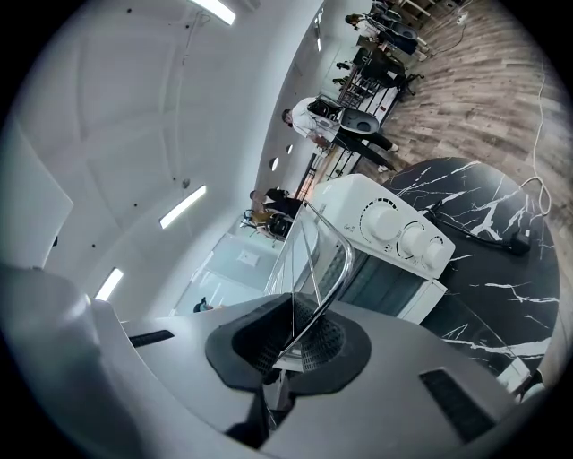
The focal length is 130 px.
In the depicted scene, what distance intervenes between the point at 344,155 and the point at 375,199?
3070 mm

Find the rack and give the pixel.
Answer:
(320, 261)

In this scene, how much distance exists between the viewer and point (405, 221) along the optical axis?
0.137m

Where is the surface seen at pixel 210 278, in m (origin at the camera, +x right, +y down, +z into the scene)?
(-1.793, 1.083, 2.612)

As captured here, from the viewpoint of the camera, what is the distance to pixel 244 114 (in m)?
2.268

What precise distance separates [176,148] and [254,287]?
3.436m

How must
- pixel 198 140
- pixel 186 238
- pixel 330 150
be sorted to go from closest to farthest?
1. pixel 330 150
2. pixel 198 140
3. pixel 186 238

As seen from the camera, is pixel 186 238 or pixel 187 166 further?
pixel 186 238

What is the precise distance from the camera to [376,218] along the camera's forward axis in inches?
4.92

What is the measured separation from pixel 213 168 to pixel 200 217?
136.5 cm

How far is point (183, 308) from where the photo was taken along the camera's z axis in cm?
199.1

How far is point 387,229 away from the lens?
124mm

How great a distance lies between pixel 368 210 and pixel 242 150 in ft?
11.659

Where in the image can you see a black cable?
(517, 244)

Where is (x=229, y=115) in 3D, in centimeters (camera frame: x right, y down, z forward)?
(-135.6, -245.5, 225.3)

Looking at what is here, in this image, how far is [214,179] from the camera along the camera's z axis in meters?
3.387

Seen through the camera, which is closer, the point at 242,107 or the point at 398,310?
the point at 398,310

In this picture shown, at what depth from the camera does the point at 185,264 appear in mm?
2568

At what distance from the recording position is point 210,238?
323.3 centimetres
